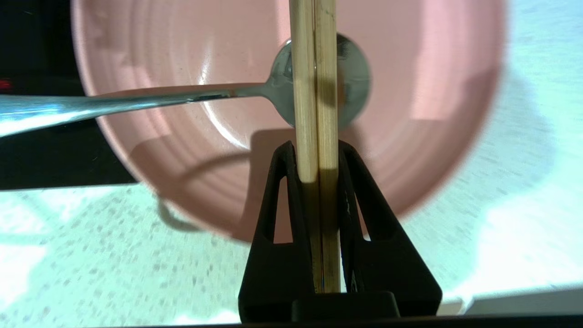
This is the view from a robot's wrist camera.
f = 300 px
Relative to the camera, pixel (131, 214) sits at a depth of 160mm.
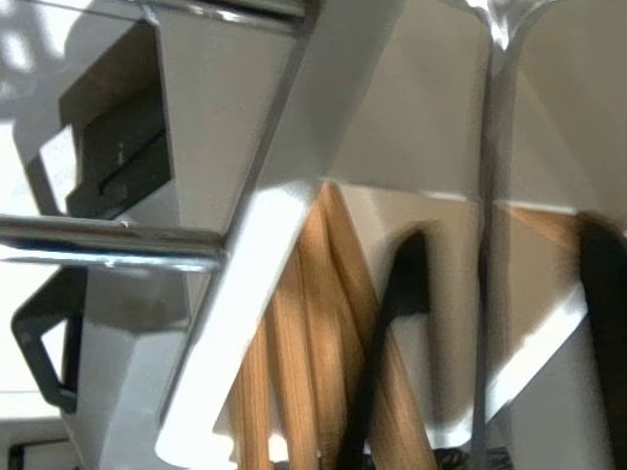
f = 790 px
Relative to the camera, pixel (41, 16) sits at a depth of 723mm.
